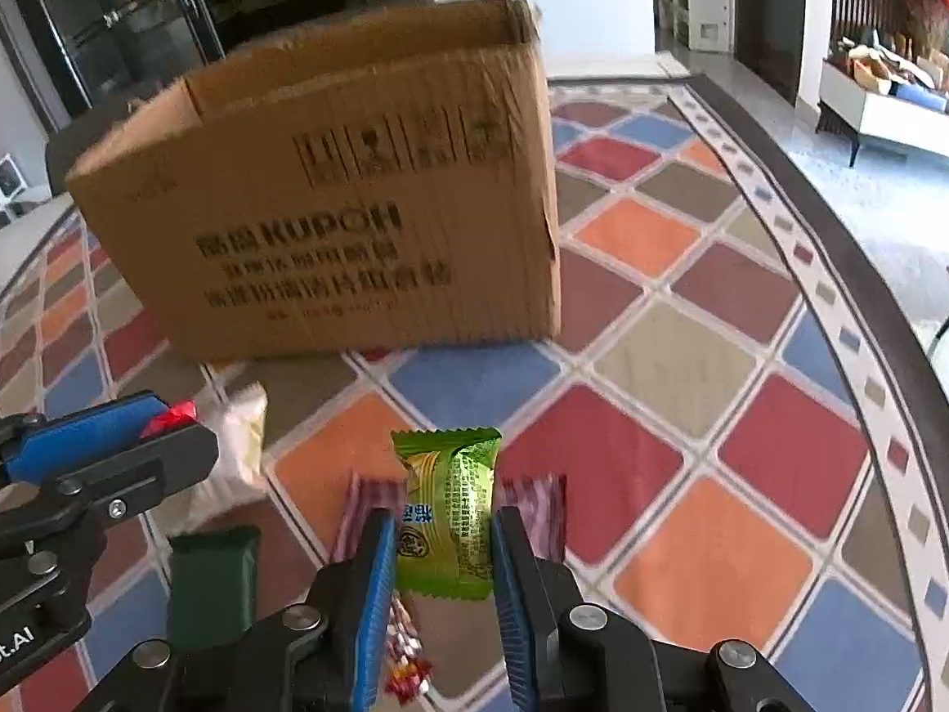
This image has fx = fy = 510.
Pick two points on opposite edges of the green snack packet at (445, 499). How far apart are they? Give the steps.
True span ≈ 4.1 cm
Edges: (445, 431), (445, 598)
Apparent span = 598 − 431 = 167 px
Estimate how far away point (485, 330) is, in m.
0.248
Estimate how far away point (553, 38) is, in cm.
111.5
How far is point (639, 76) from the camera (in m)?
0.481
